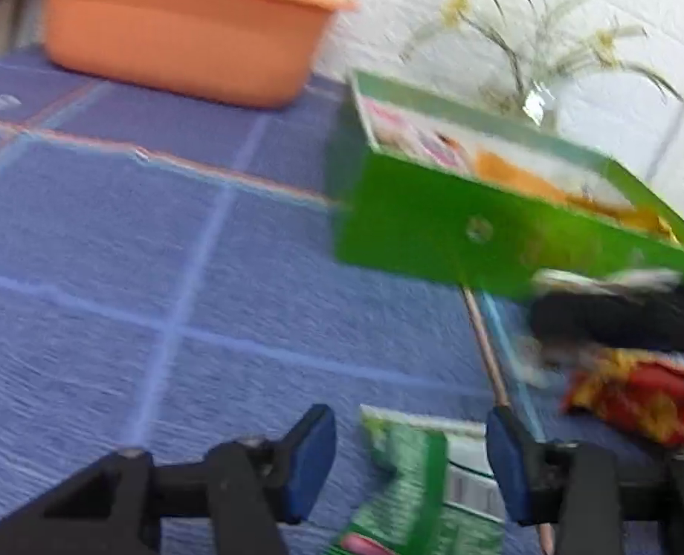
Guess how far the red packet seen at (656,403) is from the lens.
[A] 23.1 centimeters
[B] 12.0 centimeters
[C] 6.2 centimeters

[A] 23.1 centimeters

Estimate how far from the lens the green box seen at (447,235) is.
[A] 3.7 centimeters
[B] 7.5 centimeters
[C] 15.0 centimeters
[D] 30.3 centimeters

[D] 30.3 centimeters

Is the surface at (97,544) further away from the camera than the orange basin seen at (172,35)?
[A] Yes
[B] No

[B] No

